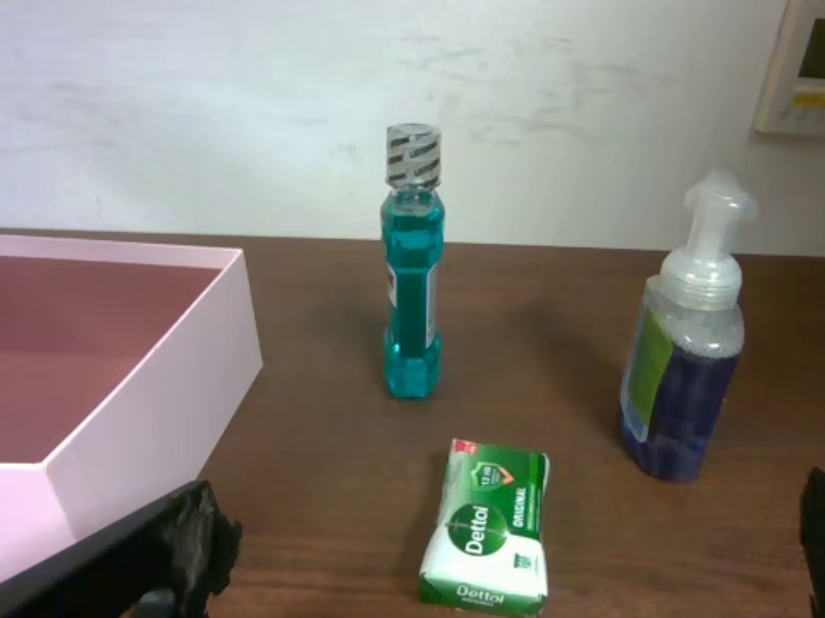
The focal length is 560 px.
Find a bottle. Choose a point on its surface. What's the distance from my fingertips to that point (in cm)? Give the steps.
Where the fingertips would meet: at (487, 511), depth ≈ 9.5 cm
Bottle: at (690, 333), depth ≈ 29.5 cm
Ahead = object depth − fingertip depth = 29.5 − 9.5 = 20.0 cm
Right of the fingertips ≈ 10.7 cm
Down from the fingertips ≈ -2.1 cm
Total distance = √(ahead² + right² + down²) = √(20.0² + 10.7² + (-2.1)²) = 22.8 cm
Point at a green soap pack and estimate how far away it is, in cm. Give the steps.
Position in the image: (483, 567)
Opposite edges: (437, 520), (541, 537)
Apparent span = √((541 − 437)² + (537 − 520)²) = 105 px
True span ≈ 4.9 cm
Depth = focal length × true span / apparent span = 560 × 4.9 / 105 = 26.1 cm
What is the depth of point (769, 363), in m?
0.46
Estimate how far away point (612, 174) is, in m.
0.60
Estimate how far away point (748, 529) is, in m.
0.31
